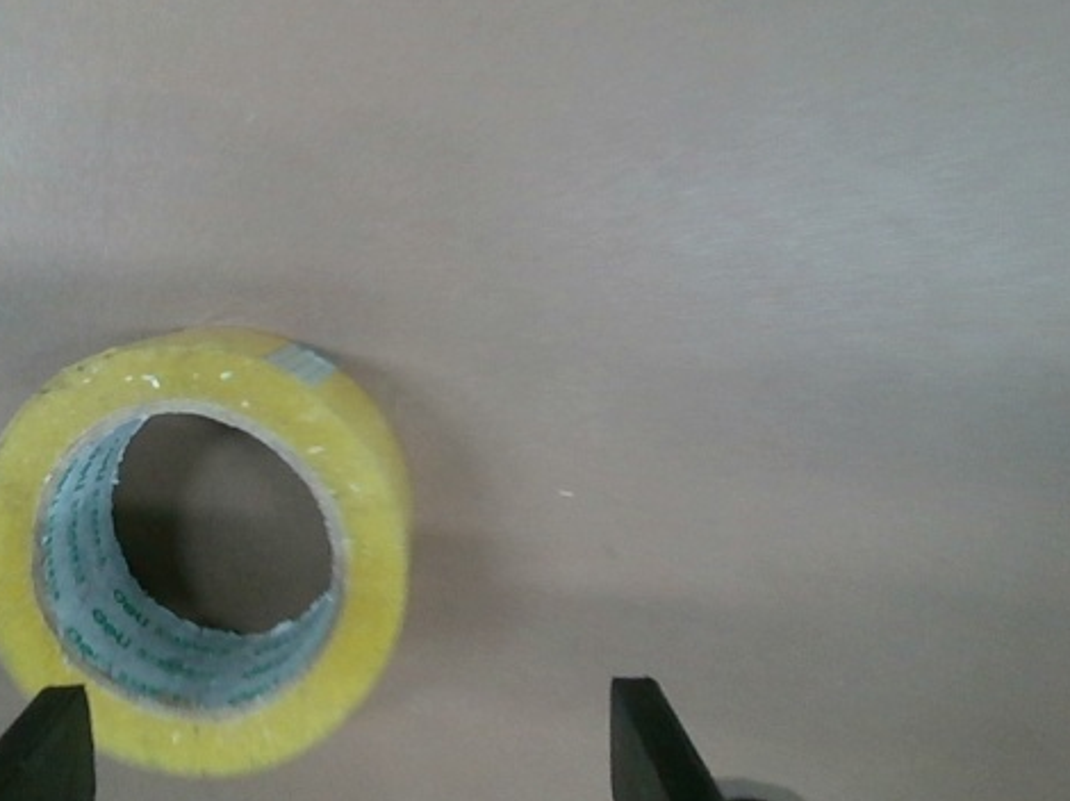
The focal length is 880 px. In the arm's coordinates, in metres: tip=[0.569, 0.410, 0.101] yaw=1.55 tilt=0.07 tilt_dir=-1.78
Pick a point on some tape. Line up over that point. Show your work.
Tape: at (194, 729)
Spot straight below the gripper: (380, 592)
Offset right in the picture ≈ -0.047 m
Offset up in the picture ≈ -0.035 m
Picture right, in the arm's axes = (cos(yaw), sin(yaw)) = (cos(1.55), sin(1.55)) = (0.021, 1.000)
Picture up, in the arm's axes = (-sin(yaw), cos(yaw)) = (-1.000, 0.021)
Move = offset right × picture right + offset up × picture up = -0.047 × (0.021, 1.000) + (-0.035) × (-1.000, 0.021) = (0.034, -0.048) m
Goal = tip + move = (0.569, 0.410) + (0.034, -0.048) = (0.603, 0.362) m
Distance to move = √(0.034² + (-0.048)²) = 0.059 m
Lined up already (within 0.02 m)? 0.059 ≥ 0.02, so no
